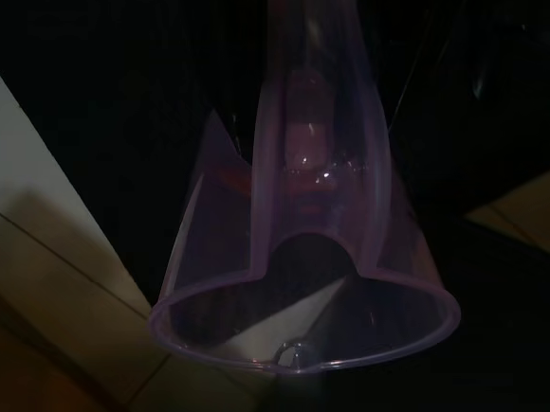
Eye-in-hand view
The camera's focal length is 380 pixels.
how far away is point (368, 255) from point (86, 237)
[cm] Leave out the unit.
76.1
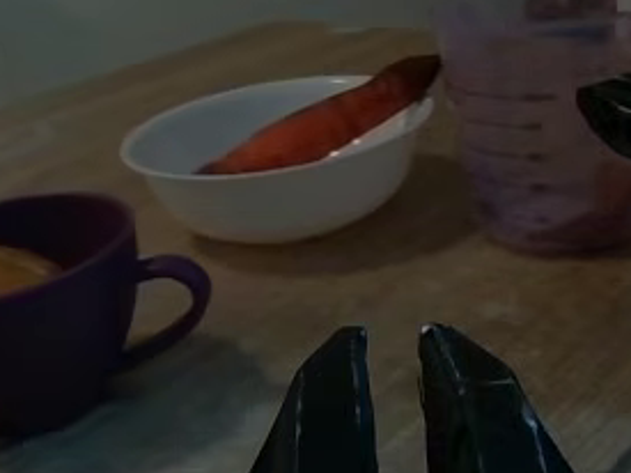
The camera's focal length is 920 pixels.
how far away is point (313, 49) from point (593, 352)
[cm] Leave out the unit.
55.3
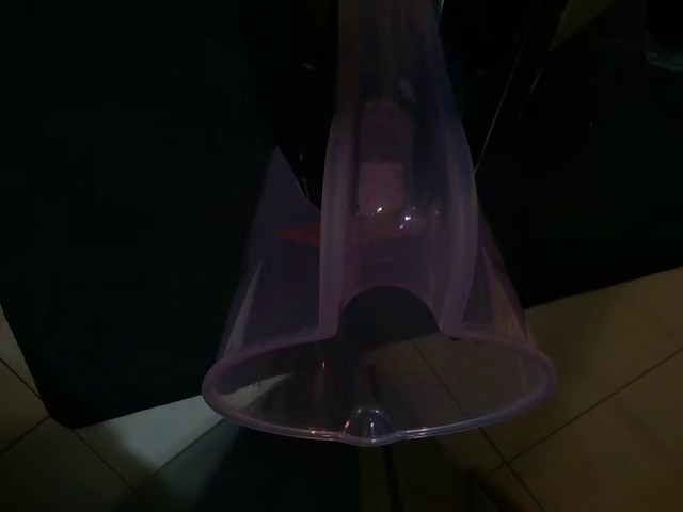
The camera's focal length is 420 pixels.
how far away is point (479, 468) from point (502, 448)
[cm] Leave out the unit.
6.1
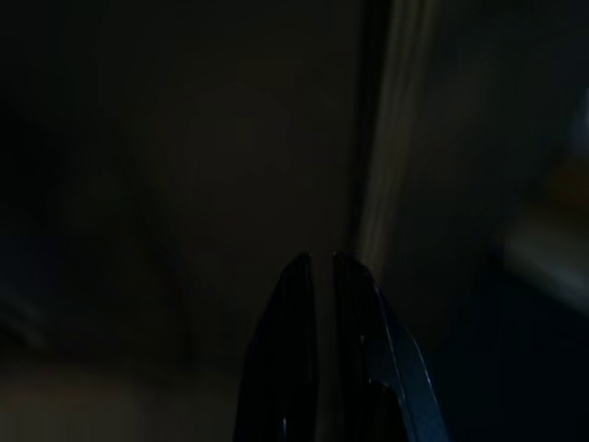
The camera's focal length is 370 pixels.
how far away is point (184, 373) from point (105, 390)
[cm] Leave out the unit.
18.1
